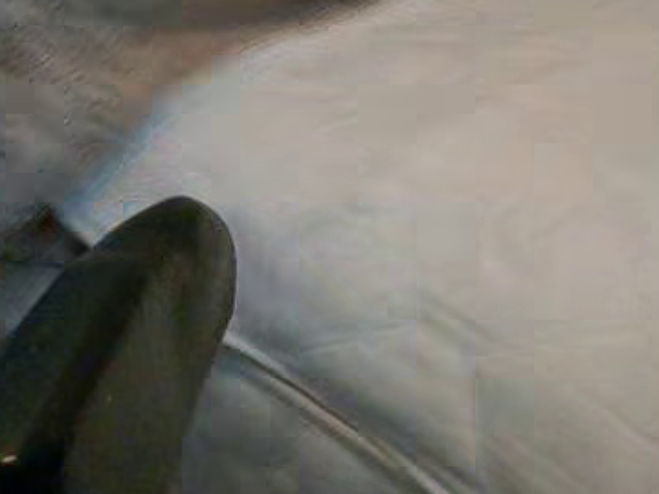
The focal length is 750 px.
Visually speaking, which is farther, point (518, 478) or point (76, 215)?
point (76, 215)

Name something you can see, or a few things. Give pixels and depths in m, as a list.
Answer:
- sheet (564,155): 0.457 m

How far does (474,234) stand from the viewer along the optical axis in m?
0.404

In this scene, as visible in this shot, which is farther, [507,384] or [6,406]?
[507,384]

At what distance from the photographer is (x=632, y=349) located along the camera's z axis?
335 millimetres

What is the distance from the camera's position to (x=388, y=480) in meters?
0.367

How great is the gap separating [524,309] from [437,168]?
125mm

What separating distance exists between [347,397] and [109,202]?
211mm

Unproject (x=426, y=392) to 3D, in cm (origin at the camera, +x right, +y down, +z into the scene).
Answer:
(4.6, 6.7, 35.0)

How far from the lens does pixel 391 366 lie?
0.362 m

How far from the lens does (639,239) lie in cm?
38.7

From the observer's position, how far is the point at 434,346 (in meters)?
0.360

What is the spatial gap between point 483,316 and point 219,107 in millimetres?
262

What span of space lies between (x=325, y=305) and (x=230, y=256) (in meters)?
0.287

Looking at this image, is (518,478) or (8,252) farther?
(8,252)

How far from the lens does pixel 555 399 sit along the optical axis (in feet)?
1.085

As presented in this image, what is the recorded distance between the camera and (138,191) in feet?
1.575

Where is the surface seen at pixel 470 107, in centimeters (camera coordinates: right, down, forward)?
(9.9, -9.8, 50.9)
